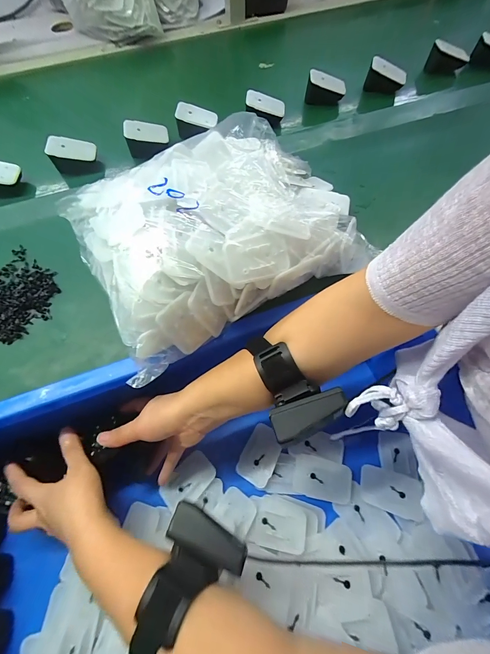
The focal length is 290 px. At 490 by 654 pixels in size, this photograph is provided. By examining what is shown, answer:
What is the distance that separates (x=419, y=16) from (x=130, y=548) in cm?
109.9

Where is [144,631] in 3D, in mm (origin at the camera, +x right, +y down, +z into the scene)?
(-73, 212, 235)

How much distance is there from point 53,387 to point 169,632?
0.222m

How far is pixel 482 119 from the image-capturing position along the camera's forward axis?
473 millimetres

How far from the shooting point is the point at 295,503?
393 millimetres

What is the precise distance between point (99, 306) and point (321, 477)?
351 mm

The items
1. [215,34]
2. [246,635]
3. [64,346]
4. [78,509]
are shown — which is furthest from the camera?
[215,34]

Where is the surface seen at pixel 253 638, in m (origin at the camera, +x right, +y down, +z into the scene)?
(0.004, 0.212, 0.234)

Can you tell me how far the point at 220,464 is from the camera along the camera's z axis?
412mm

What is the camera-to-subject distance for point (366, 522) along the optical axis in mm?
387

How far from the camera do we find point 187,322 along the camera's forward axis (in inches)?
11.40

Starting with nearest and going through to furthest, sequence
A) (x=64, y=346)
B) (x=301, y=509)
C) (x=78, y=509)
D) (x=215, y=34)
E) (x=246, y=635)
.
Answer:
(x=246, y=635) < (x=78, y=509) < (x=64, y=346) < (x=301, y=509) < (x=215, y=34)

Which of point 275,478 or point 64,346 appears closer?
point 64,346

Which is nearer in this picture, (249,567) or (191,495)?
(249,567)

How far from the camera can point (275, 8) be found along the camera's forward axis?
0.576 metres

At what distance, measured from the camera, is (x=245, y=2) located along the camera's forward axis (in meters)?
0.563

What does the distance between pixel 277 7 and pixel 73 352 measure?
0.831 meters

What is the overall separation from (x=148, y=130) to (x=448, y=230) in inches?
17.65

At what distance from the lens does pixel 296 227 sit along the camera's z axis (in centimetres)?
29.1

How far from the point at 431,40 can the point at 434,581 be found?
101.3 cm

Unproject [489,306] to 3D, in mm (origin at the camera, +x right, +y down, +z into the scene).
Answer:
(153, -16, 193)

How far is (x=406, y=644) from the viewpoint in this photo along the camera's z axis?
340 millimetres
